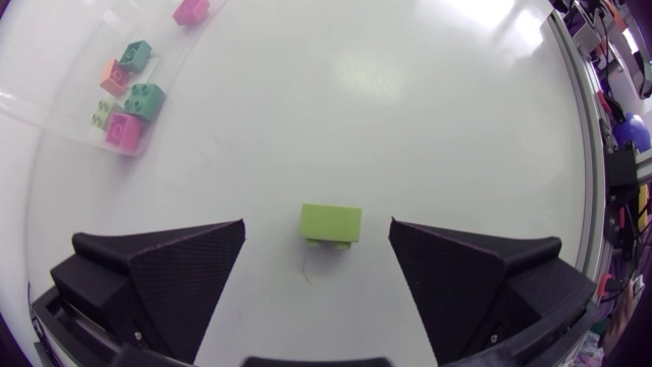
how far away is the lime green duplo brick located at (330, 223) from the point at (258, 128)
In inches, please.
about 3.6 inches
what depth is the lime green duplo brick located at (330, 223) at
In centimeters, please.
about 12.0 centimeters
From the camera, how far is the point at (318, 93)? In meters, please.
about 0.173 meters
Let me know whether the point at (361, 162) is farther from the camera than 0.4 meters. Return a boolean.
false
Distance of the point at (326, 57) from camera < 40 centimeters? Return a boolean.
true
